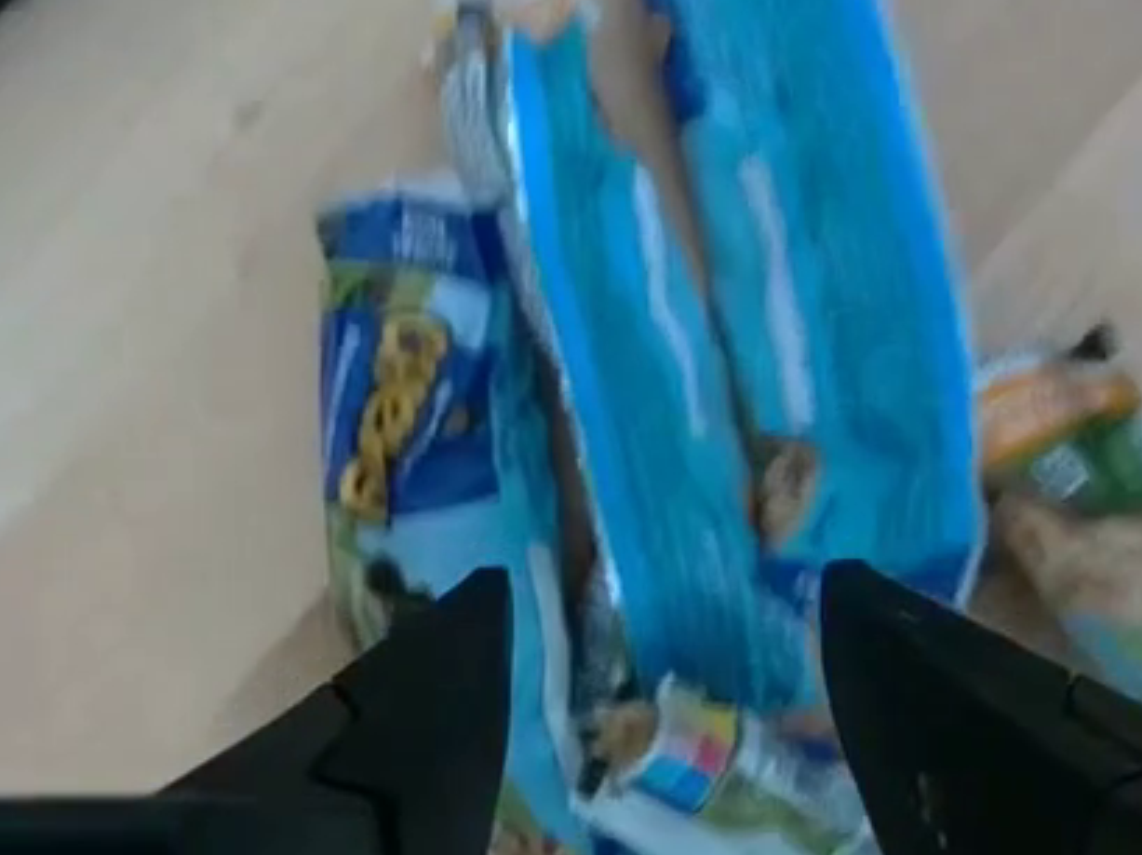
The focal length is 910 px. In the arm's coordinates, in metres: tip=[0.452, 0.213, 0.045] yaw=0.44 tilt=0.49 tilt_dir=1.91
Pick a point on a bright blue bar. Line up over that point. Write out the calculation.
Bright blue bar: pixel (612, 521)
Going straight down, the gripper lands at: (640, 588)
Gap right in the image ≈ -0.004 m
Gap up in the image ≈ 0.010 m
Image right, in the arm's axes = (cos(yaw), sin(yaw)) = (cos(0.44), sin(0.44)) = (0.905, 0.426)
Image up, in the arm's axes = (-sin(yaw), cos(yaw)) = (-0.426, 0.905)
Move = gap right × image right + gap up × image up = -0.004 × (0.905, 0.426) + 0.010 × (-0.426, 0.905) = (-0.008, 0.007) m
Target = tip + move = (0.452, 0.213) + (-0.008, 0.007) = (0.444, 0.220) m
Distance to move = √((-0.008)² + 0.007²) = 0.011 m
Lined up before moving (within 0.02 m)? 0.011 < 0.02, so yes
